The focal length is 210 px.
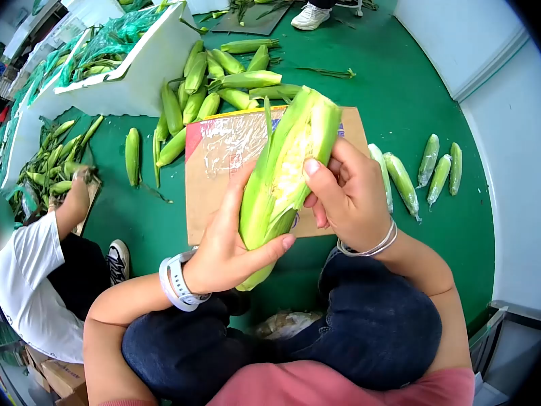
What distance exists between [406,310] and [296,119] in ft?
0.694

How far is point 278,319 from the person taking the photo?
52.3 centimetres

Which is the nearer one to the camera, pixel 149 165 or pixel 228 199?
pixel 228 199

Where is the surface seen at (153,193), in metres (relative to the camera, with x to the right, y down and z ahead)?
(-0.415, -0.033, 0.657)

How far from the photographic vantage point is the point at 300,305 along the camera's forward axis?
0.584m

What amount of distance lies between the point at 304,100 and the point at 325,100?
0.018 metres

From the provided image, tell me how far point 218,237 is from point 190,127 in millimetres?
385

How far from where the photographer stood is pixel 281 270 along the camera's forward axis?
0.592 m

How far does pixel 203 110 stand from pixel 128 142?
322 millimetres

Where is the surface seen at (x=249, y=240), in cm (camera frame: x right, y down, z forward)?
(-1.9, 3.5, 19.5)

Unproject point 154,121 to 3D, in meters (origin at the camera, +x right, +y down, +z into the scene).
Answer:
(-0.457, -0.327, 0.689)

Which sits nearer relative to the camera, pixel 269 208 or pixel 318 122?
pixel 318 122

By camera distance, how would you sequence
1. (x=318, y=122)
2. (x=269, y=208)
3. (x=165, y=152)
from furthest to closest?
1. (x=165, y=152)
2. (x=269, y=208)
3. (x=318, y=122)

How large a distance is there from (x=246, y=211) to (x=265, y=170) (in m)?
0.044

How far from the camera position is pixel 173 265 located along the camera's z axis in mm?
200

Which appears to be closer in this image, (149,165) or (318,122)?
(318,122)

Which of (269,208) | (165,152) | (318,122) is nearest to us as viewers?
(318,122)

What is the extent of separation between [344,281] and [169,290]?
38.0cm

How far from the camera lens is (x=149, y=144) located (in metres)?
0.681

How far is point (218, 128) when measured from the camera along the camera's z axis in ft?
1.485

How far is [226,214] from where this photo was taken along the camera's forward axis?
0.616ft

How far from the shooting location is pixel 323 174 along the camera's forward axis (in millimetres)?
154

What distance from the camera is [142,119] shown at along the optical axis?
2.289ft
